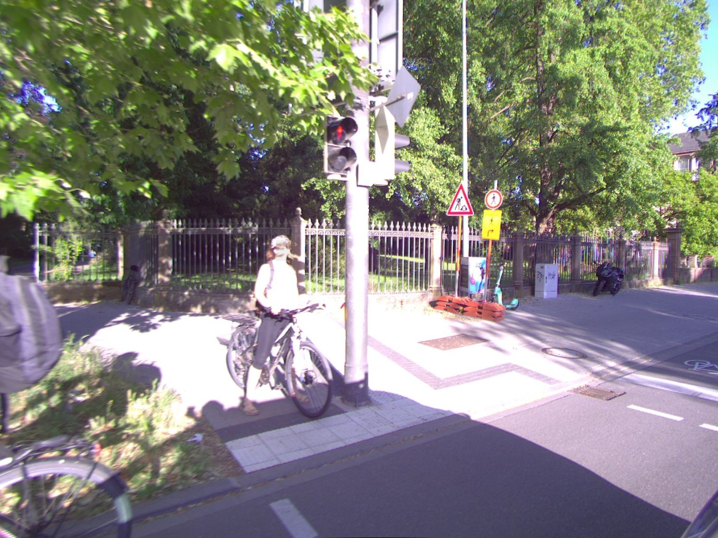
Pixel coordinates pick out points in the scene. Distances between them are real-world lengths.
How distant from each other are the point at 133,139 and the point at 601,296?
13.9 meters

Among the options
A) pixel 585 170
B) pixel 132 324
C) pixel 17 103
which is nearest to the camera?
pixel 17 103

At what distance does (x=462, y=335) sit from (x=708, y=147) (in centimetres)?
5111

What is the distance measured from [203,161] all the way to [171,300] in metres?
10.8

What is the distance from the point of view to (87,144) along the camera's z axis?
396 cm

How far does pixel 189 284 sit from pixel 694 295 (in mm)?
17013

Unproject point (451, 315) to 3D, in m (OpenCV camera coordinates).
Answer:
(2.09, 1.00, 9.90)

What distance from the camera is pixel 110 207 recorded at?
19484 mm

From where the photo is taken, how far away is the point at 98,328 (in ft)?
27.3

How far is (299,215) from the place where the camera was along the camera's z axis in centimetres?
2934

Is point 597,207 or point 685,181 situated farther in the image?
point 685,181

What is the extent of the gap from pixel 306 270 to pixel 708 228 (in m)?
22.5

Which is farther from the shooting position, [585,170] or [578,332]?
[585,170]

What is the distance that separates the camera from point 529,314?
34.3ft

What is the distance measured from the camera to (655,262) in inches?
787

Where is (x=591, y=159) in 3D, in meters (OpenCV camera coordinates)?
(7.60, -3.44, 14.15)

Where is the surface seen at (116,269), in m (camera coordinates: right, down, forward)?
(-7.46, 0.00, 14.15)

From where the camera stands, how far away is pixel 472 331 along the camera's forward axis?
8.52m

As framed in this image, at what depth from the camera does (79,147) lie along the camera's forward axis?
4.02 metres

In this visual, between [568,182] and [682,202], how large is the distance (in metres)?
5.98

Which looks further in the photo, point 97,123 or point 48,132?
point 97,123

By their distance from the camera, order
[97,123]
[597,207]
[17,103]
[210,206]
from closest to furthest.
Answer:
1. [17,103]
2. [97,123]
3. [597,207]
4. [210,206]

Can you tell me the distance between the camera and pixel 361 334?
801 cm
